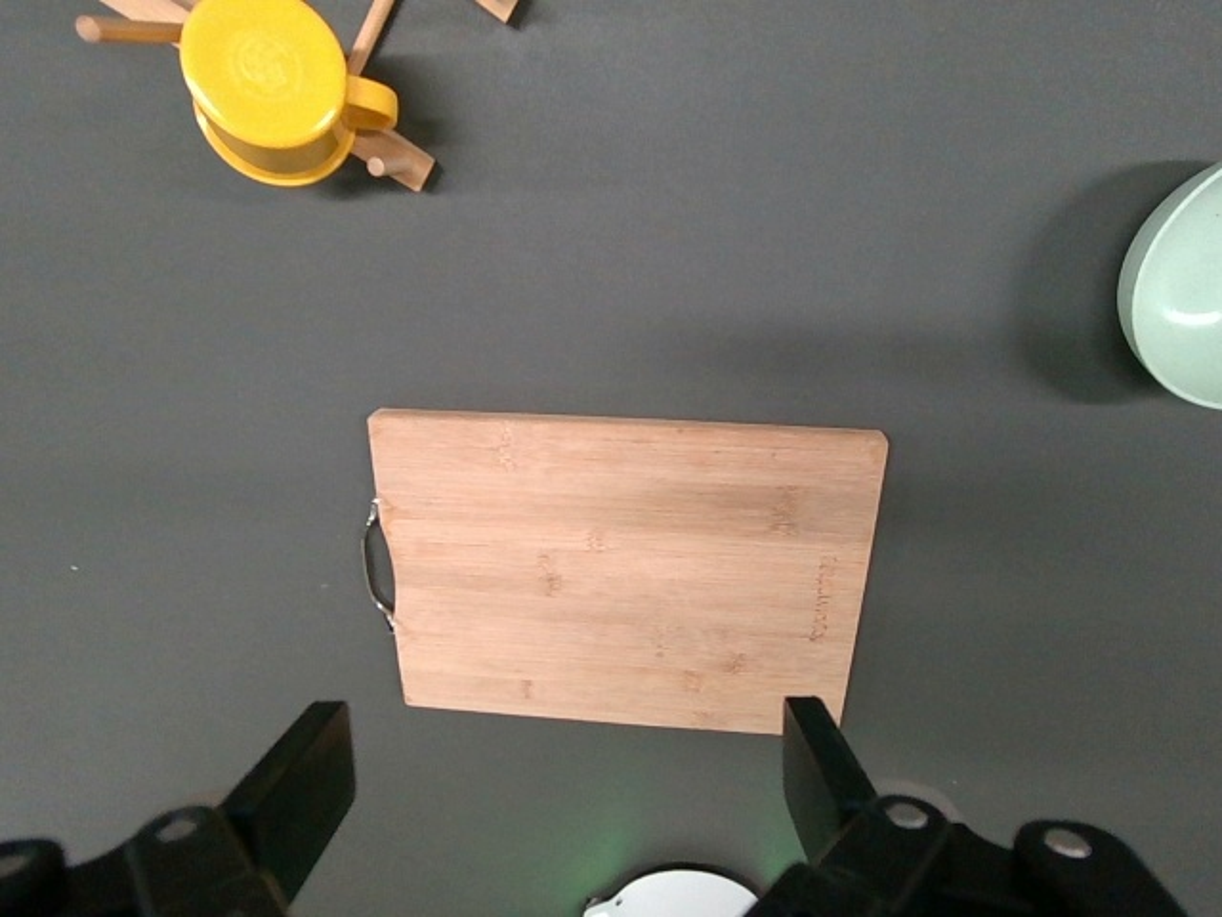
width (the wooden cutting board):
13 inches
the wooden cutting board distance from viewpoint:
20 inches
